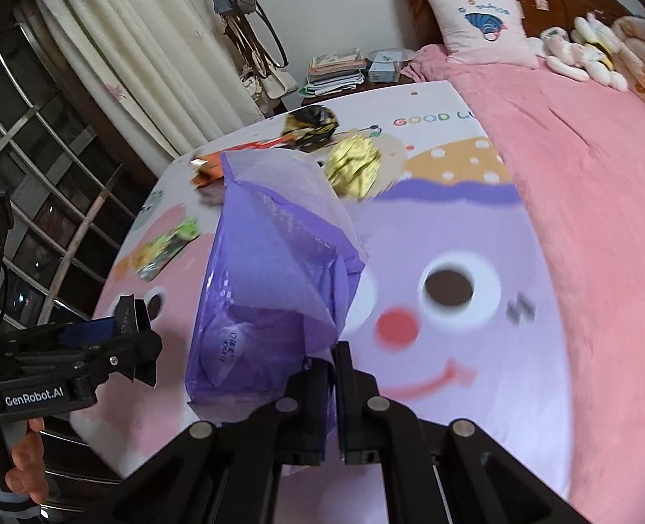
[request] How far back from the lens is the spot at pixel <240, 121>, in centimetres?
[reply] 79.7
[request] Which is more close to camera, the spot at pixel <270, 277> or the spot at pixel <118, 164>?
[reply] spot at pixel <270, 277>
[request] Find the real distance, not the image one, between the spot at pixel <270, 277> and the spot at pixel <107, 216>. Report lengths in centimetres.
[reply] 83.4
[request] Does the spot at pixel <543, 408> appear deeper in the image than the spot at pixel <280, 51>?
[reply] no
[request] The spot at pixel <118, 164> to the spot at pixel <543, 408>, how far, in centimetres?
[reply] 105.9
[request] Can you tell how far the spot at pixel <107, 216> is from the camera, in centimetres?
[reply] 63.4
